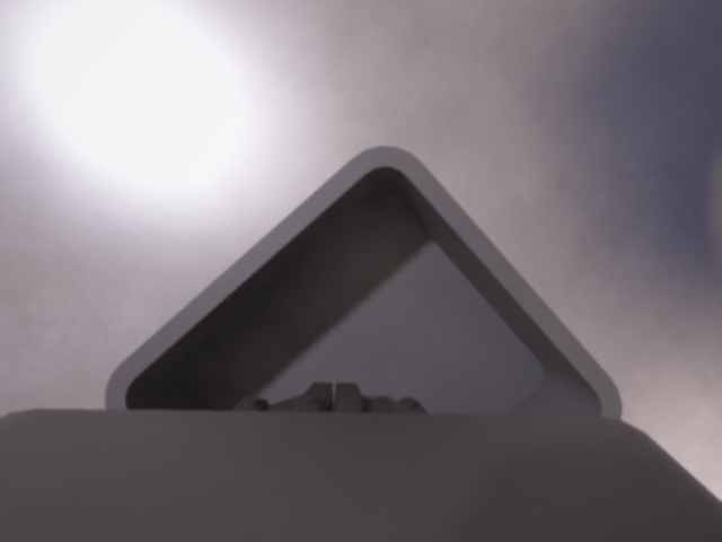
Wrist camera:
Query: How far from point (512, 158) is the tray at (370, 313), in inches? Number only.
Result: 3.0
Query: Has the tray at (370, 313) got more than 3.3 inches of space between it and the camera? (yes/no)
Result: yes
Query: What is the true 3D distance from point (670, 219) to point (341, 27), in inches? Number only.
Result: 5.4
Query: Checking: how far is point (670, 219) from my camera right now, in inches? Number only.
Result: 6.8
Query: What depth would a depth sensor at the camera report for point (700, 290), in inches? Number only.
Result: 6.8
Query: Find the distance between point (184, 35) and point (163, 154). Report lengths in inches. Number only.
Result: 1.7
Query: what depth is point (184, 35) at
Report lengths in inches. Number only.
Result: 6.7
